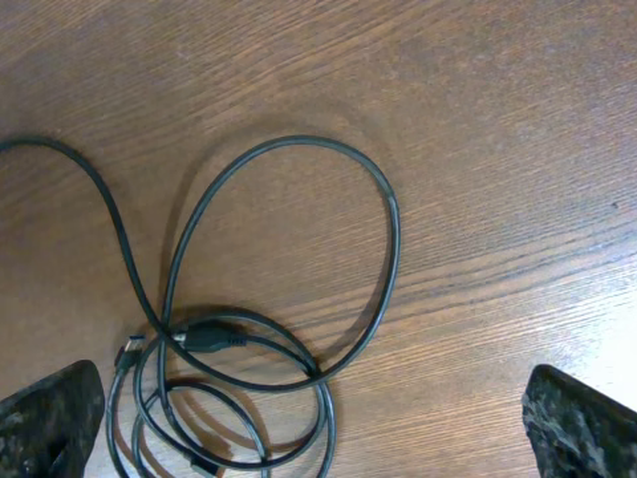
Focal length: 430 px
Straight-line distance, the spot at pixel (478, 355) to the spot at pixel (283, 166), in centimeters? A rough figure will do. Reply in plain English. Taking depth into account, the spot at pixel (478, 355) and the spot at pixel (283, 166) are 18 cm apart.
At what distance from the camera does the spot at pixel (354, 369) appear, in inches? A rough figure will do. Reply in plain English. The spot at pixel (354, 369) sits 12 in from the camera.
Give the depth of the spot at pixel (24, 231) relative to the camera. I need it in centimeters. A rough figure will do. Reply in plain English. Along the camera's viewing axis, the spot at pixel (24, 231) is 34 cm out.
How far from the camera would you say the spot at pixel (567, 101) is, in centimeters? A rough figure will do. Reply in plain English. Measured from the camera, the spot at pixel (567, 101) is 25 cm away.
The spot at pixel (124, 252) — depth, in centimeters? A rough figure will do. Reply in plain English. The spot at pixel (124, 252) has a depth from the camera of 32 cm.
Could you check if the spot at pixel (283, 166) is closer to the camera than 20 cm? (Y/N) N
